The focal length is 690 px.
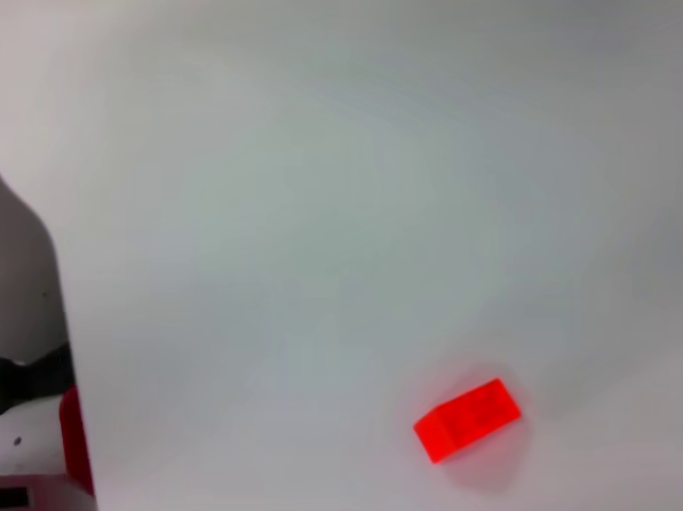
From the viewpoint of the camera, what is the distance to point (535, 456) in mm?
245

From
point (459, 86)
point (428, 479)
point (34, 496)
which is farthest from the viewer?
point (34, 496)

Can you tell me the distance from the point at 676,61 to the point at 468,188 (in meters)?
0.096

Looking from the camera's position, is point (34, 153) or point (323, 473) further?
point (34, 153)

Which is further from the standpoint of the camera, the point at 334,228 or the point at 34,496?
the point at 34,496

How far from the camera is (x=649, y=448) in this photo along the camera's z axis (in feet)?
0.786

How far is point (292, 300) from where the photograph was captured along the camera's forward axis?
277 mm

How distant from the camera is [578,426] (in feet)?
0.806

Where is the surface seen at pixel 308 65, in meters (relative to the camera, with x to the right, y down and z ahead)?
(-0.015, -0.084, 0.306)

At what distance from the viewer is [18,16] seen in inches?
13.49

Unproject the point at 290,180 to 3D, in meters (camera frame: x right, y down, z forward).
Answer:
(-0.022, -0.032, 0.292)

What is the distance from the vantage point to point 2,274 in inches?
32.42

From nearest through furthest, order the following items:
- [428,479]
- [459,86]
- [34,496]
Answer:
1. [428,479]
2. [459,86]
3. [34,496]

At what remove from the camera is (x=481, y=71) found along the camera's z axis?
291 mm

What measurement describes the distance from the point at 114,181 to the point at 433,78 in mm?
145

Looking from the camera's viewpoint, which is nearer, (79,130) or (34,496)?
(79,130)

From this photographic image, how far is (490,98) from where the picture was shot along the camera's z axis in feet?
0.940

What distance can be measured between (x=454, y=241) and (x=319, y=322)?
0.062 m

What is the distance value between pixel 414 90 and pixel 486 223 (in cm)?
6.6

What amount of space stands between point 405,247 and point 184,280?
9.2 centimetres

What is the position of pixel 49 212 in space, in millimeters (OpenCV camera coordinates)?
(-128, -19, 308)

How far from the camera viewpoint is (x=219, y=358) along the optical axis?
275mm

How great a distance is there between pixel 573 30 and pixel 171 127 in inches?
6.94
